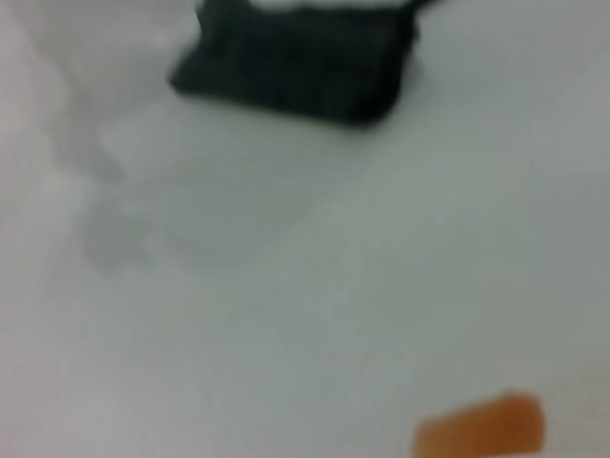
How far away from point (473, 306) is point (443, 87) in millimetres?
134

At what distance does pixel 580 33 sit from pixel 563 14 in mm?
19

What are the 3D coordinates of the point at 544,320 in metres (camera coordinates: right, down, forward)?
(0.090, 0.034, 0.303)

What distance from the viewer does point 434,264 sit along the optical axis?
331 mm

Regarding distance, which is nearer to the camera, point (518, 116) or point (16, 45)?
point (518, 116)

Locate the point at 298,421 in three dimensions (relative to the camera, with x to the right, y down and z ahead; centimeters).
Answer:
(-0.2, 7.0, 29.6)

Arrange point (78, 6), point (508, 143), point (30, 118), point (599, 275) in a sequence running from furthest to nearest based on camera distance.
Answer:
point (78, 6)
point (30, 118)
point (508, 143)
point (599, 275)

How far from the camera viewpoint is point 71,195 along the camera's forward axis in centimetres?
40.4

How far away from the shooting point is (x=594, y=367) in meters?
0.286

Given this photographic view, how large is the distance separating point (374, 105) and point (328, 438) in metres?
0.165

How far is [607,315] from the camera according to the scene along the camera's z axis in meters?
0.298

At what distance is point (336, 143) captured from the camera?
0.392 metres

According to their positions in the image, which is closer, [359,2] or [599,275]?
[599,275]

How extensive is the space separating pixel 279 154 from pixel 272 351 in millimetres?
113

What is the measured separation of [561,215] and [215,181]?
0.522 ft

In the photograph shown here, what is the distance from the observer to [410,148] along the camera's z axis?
0.379m

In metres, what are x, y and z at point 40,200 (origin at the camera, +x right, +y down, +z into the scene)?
(-0.126, -0.013, 0.406)

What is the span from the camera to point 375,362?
0.306 metres

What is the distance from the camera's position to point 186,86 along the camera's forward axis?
0.432m

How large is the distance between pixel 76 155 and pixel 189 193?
0.073m

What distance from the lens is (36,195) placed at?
1.343 ft

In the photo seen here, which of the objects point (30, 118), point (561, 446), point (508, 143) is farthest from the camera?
point (30, 118)

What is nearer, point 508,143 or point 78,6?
point 508,143
